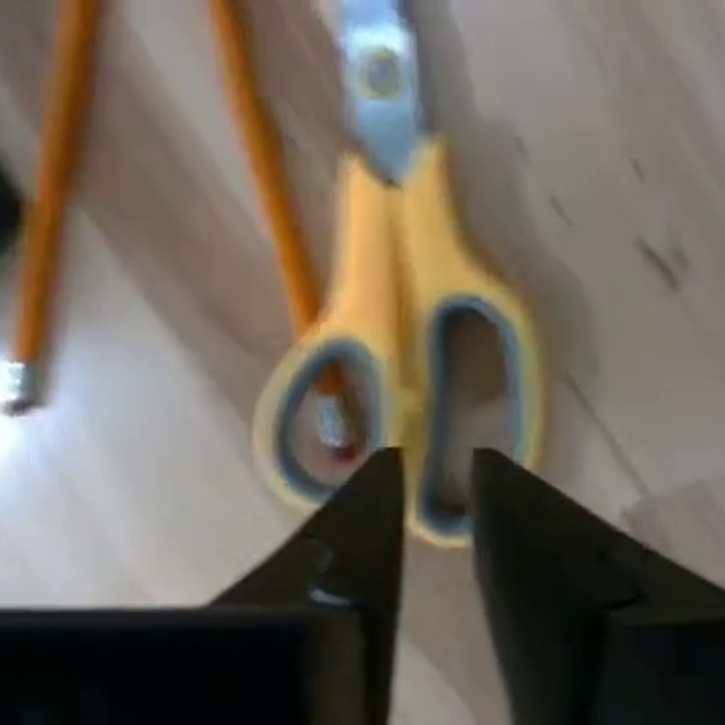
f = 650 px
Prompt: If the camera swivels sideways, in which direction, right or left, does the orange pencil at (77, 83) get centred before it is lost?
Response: left

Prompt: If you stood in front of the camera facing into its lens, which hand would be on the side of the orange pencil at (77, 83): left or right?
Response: right

